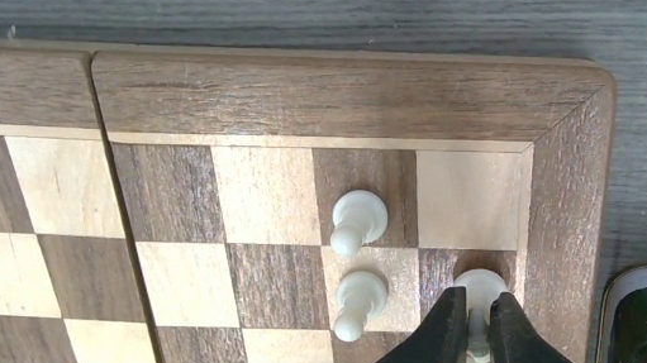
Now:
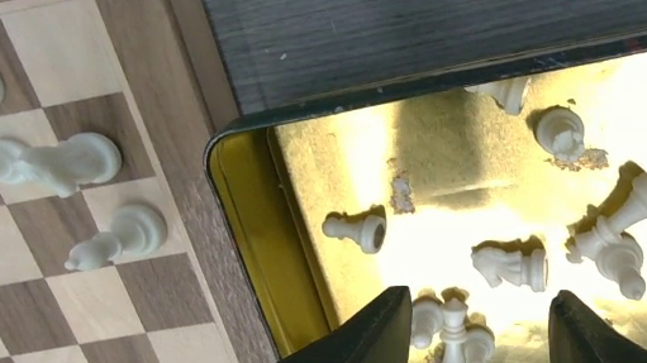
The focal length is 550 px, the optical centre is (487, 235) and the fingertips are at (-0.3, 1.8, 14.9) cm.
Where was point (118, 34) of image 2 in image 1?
[541, 196]
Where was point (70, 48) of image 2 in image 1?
[481, 198]
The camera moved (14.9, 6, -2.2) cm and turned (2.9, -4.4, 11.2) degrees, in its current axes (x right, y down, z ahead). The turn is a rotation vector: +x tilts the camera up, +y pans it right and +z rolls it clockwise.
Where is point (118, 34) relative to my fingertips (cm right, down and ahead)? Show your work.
Same point in image 1: (541, 196)
Lens distortion: small
With the camera's turn undone = (541, 196) rotated by (-2.9, 4.4, -11.2) degrees = (578, 210)
Parallax in x = 578 - 118 = 460 px
Pixels from centre = 578 - 487 = 91 px
Depth = (focal length · move right - pixels from centre · move ahead) / parallax = (550 · 14.9 - 91 · (-2.2)) / 460 = (8195 - (-200.2)) / 460 = 8395.2 / 460 = 18.3 cm
Right of the camera ≈ -12.5 cm
Down from the camera ≈ -6.8 cm
From the fingertips = (right, down, depth) - fingertips = (-12.5, -6.8, 18.3) - (-0.3, 1.8, 14.9) = (-12.2, -8.6, 3.4) cm
Between the fingers? no
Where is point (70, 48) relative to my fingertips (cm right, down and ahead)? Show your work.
Same point in image 1: (481, 198)
Lens distortion: small
With the camera's turn undone = (481, 198) rotated by (-2.9, 4.4, -11.2) degrees = (519, 223)
Parallax in x = 519 - 70 = 449 px
Pixels from centre = 519 - 487 = 32 px
Depth = (focal length · move right - pixels from centre · move ahead) / parallax = (550 · 14.9 - 32 · (-2.2)) / 449 = (8195 - (-70.4)) / 449 = 8265.4 / 449 = 18.4 cm
Right of the camera ≈ -14.2 cm
Down from the camera ≈ -6.4 cm
From the fingertips = (right, down, depth) - fingertips = (-14.2, -6.4, 18.4) - (-0.3, 1.8, 14.9) = (-13.9, -8.2, 3.5) cm
Between the fingers? no
